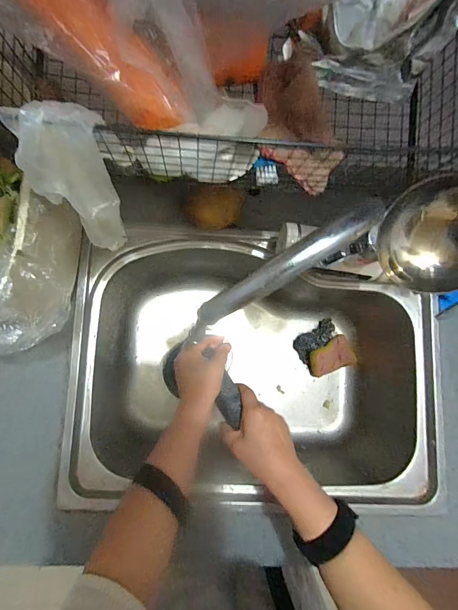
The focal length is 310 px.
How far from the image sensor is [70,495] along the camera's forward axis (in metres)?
0.412

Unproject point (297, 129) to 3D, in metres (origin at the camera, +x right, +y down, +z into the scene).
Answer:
(0.058, -0.152, 0.275)

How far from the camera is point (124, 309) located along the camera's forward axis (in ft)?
1.898

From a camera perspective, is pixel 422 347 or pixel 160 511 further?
pixel 422 347

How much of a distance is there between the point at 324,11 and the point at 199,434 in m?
0.425

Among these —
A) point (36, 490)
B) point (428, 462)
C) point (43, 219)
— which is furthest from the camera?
point (428, 462)

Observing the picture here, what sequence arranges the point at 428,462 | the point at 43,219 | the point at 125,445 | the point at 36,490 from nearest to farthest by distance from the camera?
the point at 43,219
the point at 36,490
the point at 428,462
the point at 125,445

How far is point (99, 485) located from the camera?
429 millimetres

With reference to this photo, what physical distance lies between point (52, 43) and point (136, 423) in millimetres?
570

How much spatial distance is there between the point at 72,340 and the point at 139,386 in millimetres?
210

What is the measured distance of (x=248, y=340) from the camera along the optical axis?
68.3cm

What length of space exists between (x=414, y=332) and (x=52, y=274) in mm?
541

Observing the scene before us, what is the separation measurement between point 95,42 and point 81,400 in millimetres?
421

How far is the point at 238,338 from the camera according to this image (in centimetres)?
67.9

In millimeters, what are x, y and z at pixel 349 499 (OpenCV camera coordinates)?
(186, 309, 493)

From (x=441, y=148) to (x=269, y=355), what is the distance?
48.8 centimetres

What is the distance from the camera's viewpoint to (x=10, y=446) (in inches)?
16.87

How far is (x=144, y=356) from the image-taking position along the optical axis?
0.635 m

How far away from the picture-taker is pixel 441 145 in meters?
0.274

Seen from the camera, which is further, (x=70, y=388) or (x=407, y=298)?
(x=407, y=298)

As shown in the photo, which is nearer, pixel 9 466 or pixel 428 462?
pixel 9 466

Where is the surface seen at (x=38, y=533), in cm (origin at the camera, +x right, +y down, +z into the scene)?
(-27.0, 32.4, 40.8)

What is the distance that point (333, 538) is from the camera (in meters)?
0.324
